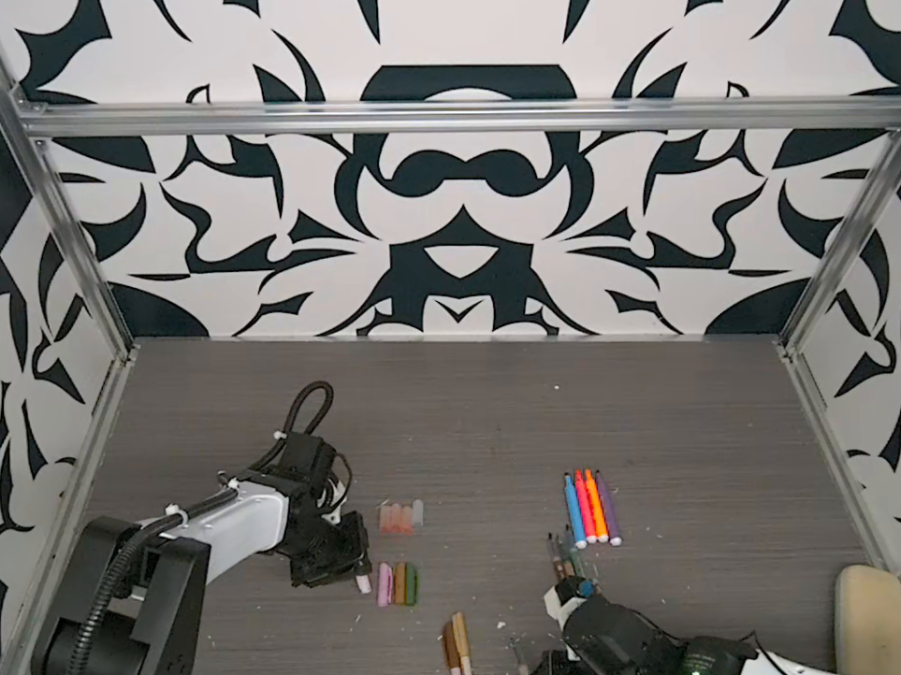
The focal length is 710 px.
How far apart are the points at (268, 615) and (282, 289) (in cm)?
54.7
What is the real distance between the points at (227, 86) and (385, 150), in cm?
22.3
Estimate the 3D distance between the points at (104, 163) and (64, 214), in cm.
10.3
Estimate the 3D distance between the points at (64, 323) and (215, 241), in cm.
26.6
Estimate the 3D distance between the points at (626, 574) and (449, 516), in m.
0.253
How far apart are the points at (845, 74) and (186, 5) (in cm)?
84.0
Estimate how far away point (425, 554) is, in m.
0.975
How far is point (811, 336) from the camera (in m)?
1.236
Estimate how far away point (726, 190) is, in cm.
105.7
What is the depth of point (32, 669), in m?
0.488
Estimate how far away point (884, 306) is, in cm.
104.1
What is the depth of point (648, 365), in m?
1.251
